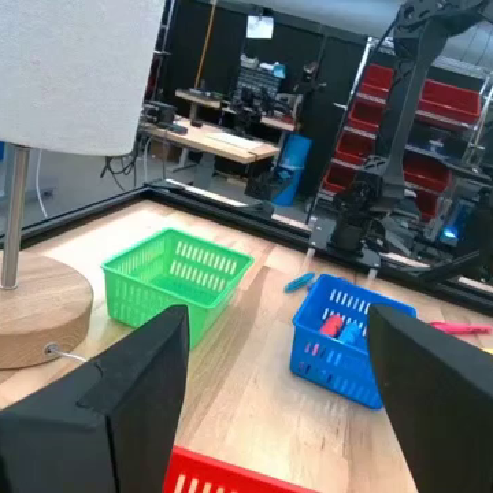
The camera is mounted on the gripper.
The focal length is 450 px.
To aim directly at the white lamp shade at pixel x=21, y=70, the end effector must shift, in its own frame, up.
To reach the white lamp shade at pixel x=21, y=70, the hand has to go left.
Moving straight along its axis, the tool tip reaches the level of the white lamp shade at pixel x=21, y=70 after 19 cm.
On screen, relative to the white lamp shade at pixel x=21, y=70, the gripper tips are lower.
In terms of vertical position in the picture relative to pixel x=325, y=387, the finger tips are further up.
